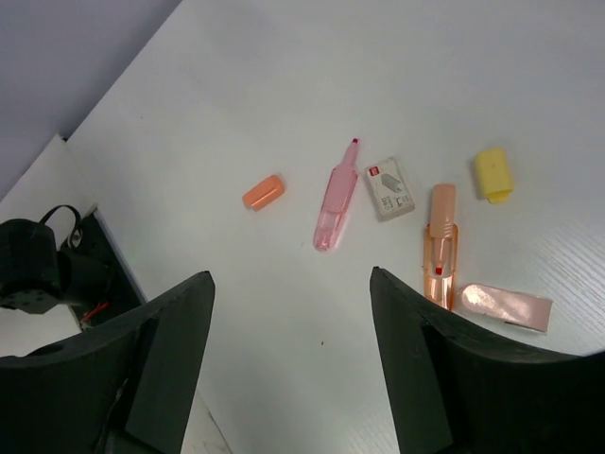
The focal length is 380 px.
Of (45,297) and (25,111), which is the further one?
(25,111)

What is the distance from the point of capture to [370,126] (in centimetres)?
38.0

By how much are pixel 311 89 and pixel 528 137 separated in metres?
0.23

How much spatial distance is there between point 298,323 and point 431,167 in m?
0.19

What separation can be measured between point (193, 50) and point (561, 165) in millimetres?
468

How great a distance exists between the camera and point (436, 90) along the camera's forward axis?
360 millimetres

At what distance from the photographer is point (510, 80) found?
33.3 centimetres

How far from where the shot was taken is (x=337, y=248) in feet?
1.20

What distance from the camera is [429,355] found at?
0.08 metres

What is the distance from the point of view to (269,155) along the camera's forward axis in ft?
1.39

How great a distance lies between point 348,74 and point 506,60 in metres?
0.15

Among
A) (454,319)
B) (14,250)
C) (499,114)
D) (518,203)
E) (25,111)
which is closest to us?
(454,319)

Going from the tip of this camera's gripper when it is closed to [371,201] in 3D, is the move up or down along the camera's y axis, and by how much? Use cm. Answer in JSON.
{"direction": "up", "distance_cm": 4.6}

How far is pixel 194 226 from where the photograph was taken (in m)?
0.45

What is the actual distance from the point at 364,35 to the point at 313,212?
0.20m

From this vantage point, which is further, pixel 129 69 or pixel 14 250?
pixel 129 69

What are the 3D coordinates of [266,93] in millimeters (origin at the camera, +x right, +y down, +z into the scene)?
(-46, -163, 445)

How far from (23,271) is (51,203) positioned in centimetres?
25.9

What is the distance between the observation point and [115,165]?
53.1 centimetres

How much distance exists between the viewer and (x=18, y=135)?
0.58 metres

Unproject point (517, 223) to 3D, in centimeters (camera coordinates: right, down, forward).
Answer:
(17.6, -0.5, 30.6)

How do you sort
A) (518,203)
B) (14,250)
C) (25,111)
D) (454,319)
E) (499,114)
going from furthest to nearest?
(25,111)
(14,250)
(499,114)
(518,203)
(454,319)

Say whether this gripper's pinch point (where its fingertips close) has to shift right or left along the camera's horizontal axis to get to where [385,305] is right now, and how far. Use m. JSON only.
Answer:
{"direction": "right", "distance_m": 0.032}

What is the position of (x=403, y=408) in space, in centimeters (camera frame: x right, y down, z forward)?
(2.8, 5.0, 10.4)

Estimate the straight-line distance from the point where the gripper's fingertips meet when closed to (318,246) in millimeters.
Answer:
223

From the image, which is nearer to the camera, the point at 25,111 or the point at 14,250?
the point at 14,250

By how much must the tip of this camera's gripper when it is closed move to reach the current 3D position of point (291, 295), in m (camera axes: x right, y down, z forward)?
(-0.007, 0.046, 0.224)
